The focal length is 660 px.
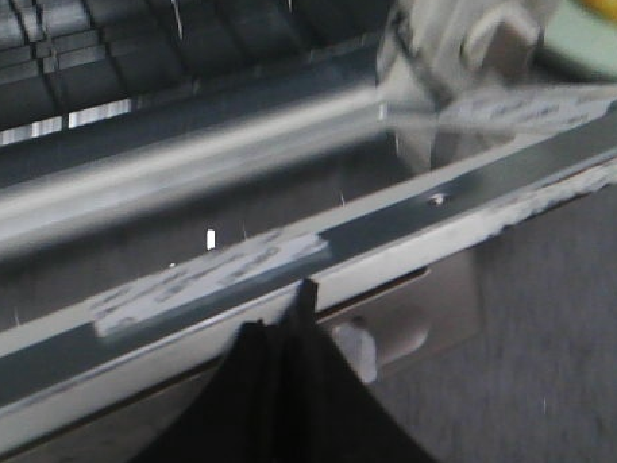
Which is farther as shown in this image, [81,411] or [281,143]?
[281,143]

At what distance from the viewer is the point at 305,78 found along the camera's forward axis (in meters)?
0.308

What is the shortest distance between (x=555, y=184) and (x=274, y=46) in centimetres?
20.4

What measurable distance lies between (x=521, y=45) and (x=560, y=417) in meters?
0.154

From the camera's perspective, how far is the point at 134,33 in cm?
31.2

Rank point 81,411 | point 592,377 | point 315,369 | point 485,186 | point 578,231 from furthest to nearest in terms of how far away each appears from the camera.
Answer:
1. point 578,231
2. point 592,377
3. point 485,186
4. point 81,411
5. point 315,369

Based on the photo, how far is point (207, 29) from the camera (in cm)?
31.9

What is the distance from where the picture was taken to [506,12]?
270mm

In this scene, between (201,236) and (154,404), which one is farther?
(201,236)

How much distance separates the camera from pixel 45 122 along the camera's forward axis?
0.279 m

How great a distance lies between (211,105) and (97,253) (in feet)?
0.270

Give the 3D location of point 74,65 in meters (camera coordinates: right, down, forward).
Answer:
(-0.106, -0.075, 0.298)

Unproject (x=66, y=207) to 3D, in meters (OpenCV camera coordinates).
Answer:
(-0.097, -0.010, 0.264)

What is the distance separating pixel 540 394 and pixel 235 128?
0.565 ft

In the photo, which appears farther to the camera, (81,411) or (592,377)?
(592,377)

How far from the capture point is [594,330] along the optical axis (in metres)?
0.304

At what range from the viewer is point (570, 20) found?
41.9 centimetres

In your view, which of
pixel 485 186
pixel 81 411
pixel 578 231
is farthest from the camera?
pixel 578 231

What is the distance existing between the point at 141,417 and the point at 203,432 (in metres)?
0.057

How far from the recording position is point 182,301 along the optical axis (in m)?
0.132

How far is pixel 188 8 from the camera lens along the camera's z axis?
32.4 centimetres

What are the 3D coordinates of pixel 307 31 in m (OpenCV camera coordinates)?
(-0.001, -0.099, 0.327)

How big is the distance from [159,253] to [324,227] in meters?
0.164
